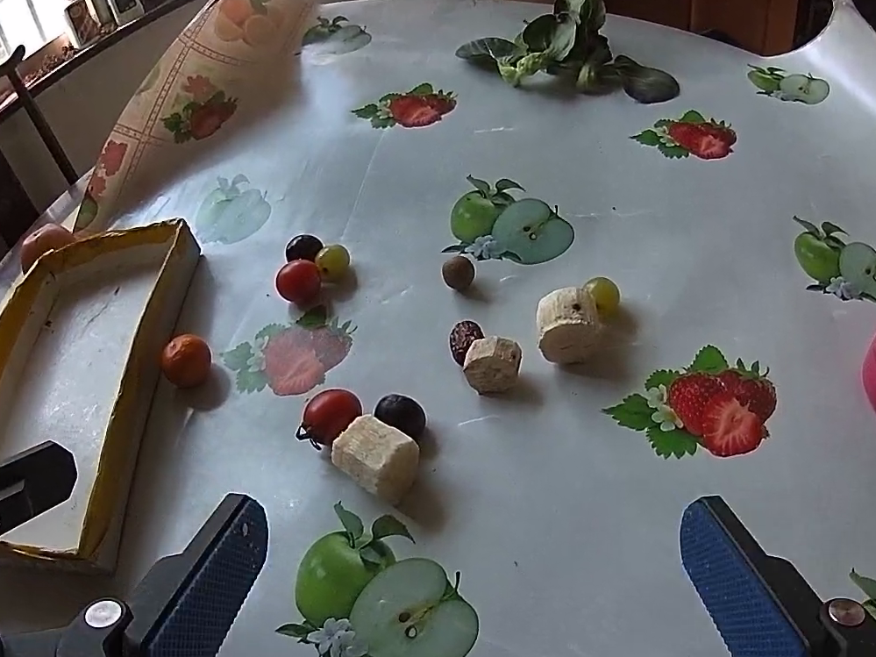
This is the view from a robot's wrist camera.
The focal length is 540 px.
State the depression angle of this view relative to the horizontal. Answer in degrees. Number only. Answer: 45
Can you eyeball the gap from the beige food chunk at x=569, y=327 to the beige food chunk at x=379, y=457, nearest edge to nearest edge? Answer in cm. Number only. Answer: 8.5
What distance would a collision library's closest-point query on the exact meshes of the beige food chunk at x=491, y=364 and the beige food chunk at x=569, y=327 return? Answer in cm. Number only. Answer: 1.1
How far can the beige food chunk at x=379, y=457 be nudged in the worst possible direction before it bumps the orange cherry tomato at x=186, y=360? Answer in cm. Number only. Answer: 12.9
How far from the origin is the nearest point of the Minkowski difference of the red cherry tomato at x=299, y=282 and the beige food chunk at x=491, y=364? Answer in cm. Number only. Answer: 13.2
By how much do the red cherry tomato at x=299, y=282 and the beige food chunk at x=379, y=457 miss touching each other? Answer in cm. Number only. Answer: 12.9
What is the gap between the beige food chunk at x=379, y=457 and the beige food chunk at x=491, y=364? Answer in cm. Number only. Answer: 5.2
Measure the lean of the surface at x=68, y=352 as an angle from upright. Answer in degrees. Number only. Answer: 86
